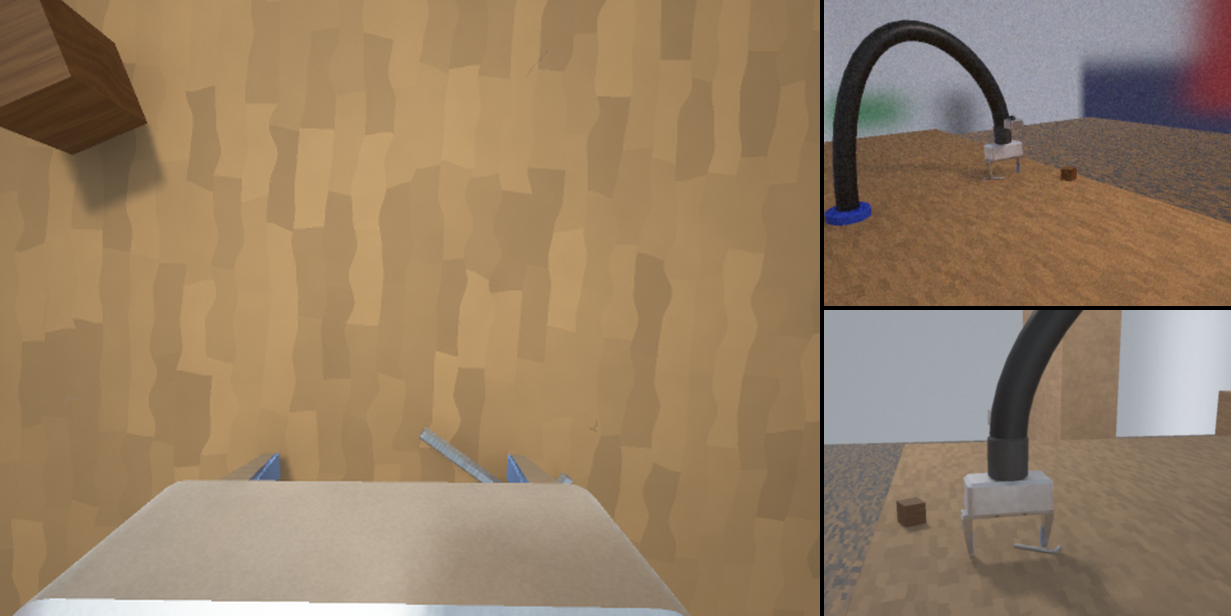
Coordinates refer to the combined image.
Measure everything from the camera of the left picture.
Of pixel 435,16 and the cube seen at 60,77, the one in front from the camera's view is the cube seen at 60,77.
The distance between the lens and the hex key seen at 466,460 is one hundred forty-seven millimetres.
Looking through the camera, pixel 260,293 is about one hundred fifty millimetres away.
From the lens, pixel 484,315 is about one hundred forty-eight millimetres away.
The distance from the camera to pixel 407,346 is one hundred forty-nine millimetres.
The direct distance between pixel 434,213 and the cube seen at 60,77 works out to one hundred twenty-four millimetres.
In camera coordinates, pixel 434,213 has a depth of one hundred forty-seven millimetres.
